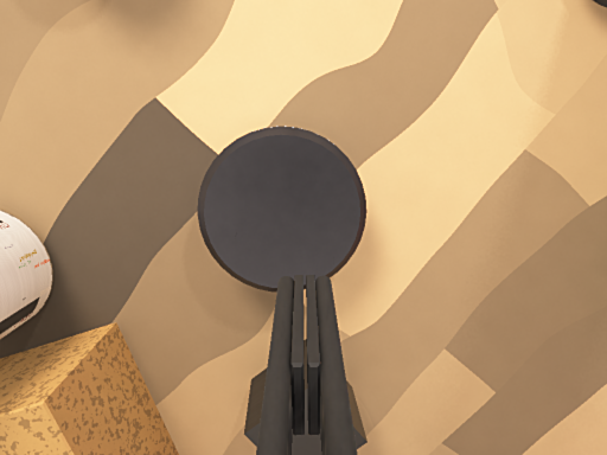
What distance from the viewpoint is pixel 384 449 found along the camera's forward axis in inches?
10.35

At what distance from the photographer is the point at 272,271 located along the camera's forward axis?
192 mm

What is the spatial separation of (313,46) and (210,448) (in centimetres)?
26.1

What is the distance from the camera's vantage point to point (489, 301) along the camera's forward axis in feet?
0.791

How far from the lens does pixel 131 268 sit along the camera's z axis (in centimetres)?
22.4

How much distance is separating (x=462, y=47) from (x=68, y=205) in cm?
23.7

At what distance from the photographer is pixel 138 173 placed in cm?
21.2

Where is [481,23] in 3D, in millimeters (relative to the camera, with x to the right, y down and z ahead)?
(96, -110, 204)

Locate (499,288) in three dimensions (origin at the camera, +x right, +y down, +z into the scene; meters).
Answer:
(0.124, 0.039, 0.240)

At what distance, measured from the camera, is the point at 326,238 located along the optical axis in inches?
7.48

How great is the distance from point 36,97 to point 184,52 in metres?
0.082

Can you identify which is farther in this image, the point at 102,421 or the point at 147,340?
the point at 147,340

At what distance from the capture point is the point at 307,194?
0.184m

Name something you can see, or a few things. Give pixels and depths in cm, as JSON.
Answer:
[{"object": "can", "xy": [281, 207], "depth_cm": 18.5}]

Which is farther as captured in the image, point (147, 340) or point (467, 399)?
point (467, 399)

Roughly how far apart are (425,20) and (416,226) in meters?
0.113

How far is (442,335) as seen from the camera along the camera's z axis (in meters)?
0.245

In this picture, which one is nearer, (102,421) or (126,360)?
(102,421)
